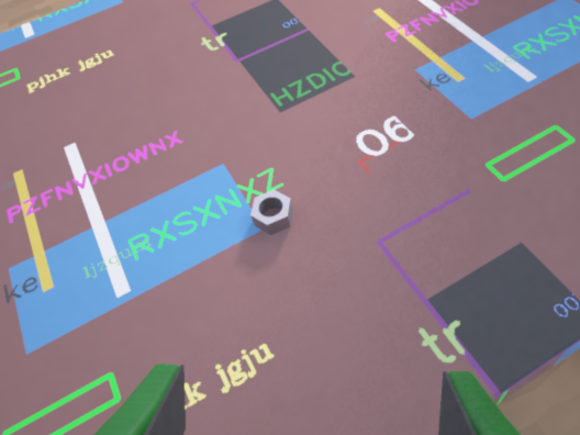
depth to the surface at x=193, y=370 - 31.1cm.
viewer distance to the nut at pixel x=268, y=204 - 36.5cm.
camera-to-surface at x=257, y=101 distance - 43.5cm.
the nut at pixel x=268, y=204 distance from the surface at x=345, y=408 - 14.6cm.
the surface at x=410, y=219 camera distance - 34.6cm.
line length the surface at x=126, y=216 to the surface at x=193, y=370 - 13.4cm.
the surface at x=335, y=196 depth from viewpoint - 36.7cm.
